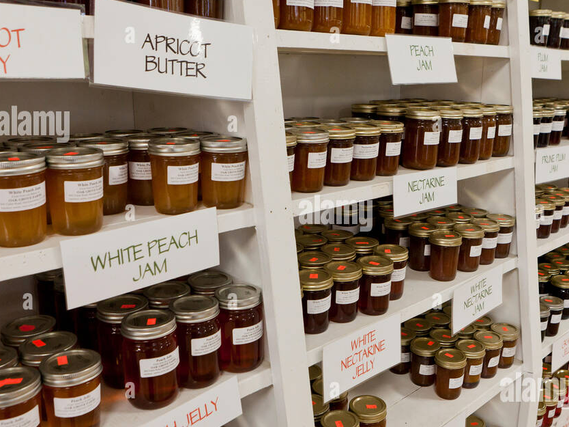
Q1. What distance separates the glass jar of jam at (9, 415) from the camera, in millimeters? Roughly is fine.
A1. About 652 mm

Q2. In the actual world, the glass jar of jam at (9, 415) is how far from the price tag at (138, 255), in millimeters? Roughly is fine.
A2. About 200 mm

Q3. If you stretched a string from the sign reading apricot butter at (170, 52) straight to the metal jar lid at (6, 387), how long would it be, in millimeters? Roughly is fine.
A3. About 381 mm

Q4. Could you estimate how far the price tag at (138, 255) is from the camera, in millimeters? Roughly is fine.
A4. About 712 mm

